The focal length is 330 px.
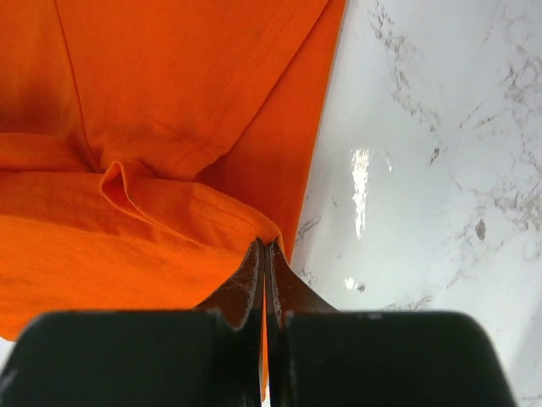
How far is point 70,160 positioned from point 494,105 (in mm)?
248

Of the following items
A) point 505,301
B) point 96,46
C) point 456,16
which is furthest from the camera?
point 505,301

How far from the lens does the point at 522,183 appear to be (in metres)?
0.184

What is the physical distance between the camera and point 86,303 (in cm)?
23.2

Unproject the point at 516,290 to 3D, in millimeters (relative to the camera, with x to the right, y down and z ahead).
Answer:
(155, 54, 205)

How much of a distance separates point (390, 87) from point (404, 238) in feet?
0.297

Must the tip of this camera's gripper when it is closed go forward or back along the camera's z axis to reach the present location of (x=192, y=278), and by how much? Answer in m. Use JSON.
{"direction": "forward", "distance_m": 0.053}

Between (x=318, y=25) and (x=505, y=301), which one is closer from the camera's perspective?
(x=318, y=25)

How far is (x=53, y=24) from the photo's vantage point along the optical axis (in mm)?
187

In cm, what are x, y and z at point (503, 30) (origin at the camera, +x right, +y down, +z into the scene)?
(11.5, -8.6, 16.1)

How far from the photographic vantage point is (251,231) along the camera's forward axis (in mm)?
151

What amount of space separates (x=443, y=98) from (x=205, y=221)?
0.141 meters

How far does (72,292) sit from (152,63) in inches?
6.43

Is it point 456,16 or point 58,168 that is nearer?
point 456,16

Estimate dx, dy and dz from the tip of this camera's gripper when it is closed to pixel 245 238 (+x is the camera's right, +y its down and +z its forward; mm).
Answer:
(-9, -5, 5)

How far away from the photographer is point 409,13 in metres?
0.165

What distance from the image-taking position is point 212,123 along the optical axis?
0.192 metres

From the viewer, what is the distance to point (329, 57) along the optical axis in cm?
17.5

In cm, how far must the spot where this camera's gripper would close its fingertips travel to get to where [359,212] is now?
8.1

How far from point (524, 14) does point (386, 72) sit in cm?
6.6

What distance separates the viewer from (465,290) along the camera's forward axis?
211 millimetres

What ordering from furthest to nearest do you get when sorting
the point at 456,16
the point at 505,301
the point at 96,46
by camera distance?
the point at 505,301
the point at 96,46
the point at 456,16

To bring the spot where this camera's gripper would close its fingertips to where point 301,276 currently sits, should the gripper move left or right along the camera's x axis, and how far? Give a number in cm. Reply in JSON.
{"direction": "right", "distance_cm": 2.4}

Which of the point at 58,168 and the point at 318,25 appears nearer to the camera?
the point at 318,25

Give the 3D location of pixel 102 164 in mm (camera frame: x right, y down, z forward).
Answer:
(-103, -24, 203)

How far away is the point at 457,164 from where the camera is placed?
7.30 inches

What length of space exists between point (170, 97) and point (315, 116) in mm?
84
